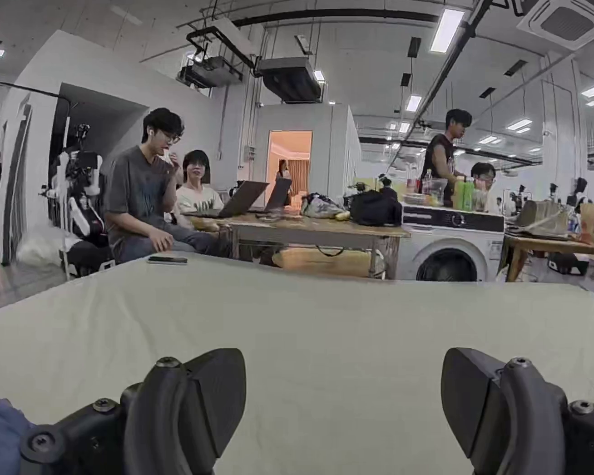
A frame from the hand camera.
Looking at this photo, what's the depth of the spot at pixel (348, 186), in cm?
669.8 centimetres
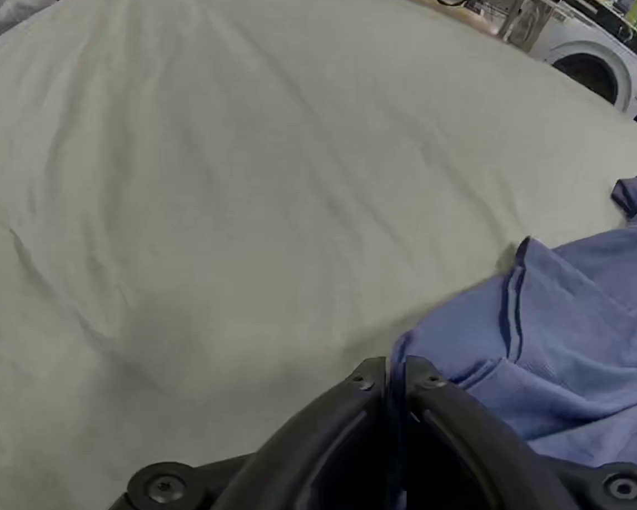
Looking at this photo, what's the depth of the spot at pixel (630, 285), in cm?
17.8 centimetres
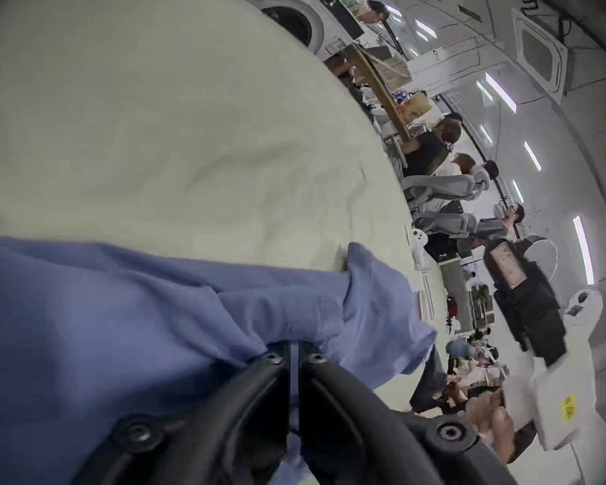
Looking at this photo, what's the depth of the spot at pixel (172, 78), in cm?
11.7 centimetres
